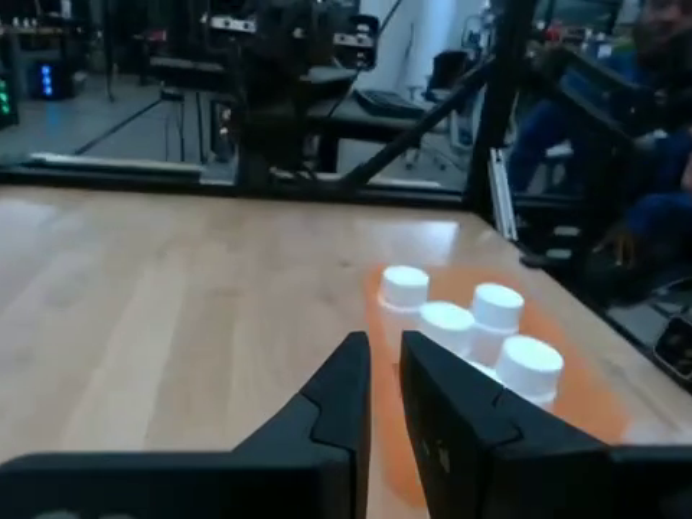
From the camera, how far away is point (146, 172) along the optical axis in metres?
0.694

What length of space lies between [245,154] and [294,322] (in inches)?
14.64

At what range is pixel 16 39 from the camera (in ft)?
12.589

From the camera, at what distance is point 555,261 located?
23.79 inches

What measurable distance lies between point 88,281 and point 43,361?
119 millimetres

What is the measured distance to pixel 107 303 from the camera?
1.307 feet

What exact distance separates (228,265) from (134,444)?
0.246 metres

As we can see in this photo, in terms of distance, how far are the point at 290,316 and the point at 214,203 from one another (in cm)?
30.8

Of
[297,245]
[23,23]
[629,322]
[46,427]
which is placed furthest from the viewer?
[23,23]

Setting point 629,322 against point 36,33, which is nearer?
point 629,322

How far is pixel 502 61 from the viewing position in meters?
0.683

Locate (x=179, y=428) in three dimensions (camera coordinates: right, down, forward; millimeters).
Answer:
(-103, 105, 284)

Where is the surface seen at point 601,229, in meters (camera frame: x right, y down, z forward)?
(0.444, -0.051, 0.815)

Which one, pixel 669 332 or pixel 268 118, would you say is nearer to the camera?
pixel 669 332

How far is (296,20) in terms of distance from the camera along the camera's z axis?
1.591 feet

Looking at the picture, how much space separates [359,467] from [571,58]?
788 millimetres

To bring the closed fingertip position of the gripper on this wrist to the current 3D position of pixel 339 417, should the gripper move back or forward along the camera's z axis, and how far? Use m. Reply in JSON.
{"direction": "back", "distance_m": 0.044}

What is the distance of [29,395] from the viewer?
0.956 feet

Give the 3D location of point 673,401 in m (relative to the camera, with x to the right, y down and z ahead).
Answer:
(0.263, 0.114, 0.374)

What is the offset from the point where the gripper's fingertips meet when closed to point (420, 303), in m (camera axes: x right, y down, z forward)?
(0.047, 0.013, 0.241)

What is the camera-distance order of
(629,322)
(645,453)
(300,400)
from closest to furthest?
(645,453) → (300,400) → (629,322)

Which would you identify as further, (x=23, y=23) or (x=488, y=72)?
(x=23, y=23)

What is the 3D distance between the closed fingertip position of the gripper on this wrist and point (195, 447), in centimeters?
21.2

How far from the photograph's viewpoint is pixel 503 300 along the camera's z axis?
1.111ft

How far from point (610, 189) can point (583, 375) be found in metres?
0.508

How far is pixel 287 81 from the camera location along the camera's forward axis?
0.669 m

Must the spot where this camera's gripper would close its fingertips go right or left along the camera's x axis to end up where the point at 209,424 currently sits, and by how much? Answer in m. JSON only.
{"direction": "left", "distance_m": 0.094}
